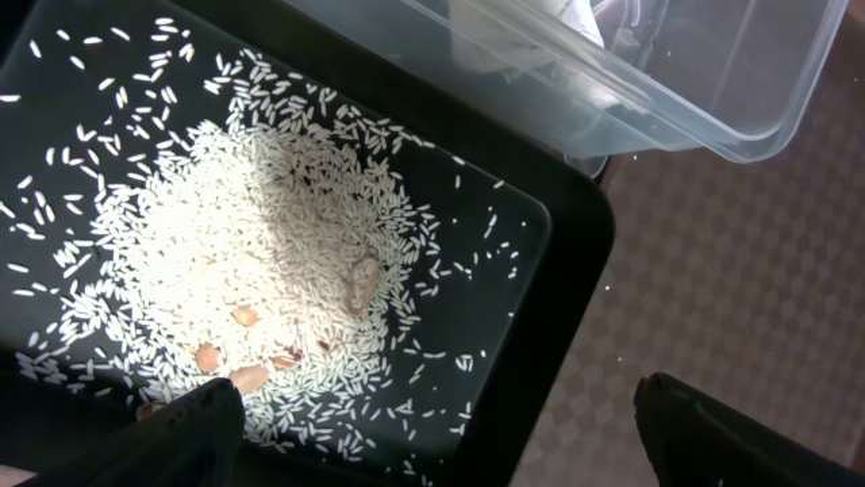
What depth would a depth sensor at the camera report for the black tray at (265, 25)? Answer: 7.2 in
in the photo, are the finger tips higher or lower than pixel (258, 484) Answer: higher
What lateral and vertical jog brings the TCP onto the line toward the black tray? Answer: 2.8 in left, 2.9 in up
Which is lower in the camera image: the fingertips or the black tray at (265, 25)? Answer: the fingertips
